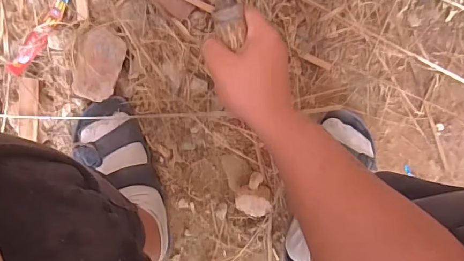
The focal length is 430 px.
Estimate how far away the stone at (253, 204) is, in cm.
68.7
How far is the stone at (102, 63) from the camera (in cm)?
63.1
